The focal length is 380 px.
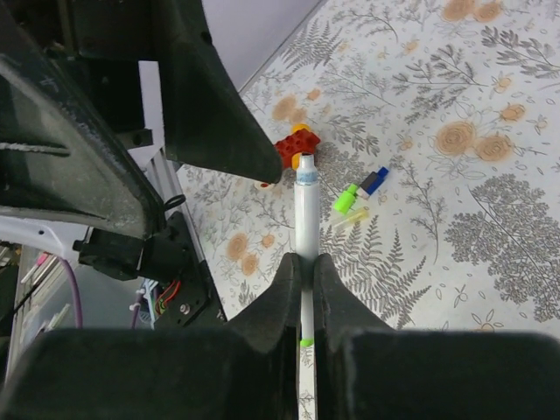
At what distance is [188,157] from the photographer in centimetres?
20.0

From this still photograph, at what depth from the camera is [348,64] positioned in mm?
518

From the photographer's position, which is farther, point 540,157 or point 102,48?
point 540,157

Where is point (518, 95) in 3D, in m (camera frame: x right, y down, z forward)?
(0.226, -0.109, 0.340)

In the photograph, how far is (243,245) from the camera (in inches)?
20.13

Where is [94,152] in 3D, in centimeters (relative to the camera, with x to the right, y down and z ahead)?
(-5.6, -1.7, 11.9)

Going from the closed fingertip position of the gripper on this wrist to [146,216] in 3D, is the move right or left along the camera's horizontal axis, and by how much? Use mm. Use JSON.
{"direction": "left", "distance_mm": 52}

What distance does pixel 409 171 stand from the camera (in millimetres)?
387

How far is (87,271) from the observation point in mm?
785

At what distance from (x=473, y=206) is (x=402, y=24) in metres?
0.283

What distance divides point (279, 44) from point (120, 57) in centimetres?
53.8

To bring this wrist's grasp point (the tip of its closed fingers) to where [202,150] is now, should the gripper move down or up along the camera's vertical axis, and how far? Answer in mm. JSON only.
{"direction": "up", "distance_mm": 50}

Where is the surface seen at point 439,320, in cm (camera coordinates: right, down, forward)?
(13.6, 9.4, 31.0)

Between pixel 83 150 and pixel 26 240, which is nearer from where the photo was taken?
pixel 83 150

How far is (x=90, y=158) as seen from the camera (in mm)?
121

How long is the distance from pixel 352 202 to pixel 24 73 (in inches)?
13.36

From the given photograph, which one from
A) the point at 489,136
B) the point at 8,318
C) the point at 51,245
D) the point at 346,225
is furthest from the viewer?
the point at 8,318

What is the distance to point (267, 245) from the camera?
19.03 inches

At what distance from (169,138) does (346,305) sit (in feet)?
0.487

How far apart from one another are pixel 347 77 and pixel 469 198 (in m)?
0.256

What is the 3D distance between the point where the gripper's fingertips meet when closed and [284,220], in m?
0.331

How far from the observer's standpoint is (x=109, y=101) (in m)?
0.196

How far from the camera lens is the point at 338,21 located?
575 millimetres

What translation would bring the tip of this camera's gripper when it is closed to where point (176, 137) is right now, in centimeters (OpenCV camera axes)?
(-6.4, -5.7, 5.1)

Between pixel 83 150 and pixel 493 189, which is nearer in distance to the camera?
pixel 83 150

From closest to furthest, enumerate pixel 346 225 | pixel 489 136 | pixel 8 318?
pixel 489 136 → pixel 346 225 → pixel 8 318

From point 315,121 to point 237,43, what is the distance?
30.6 cm
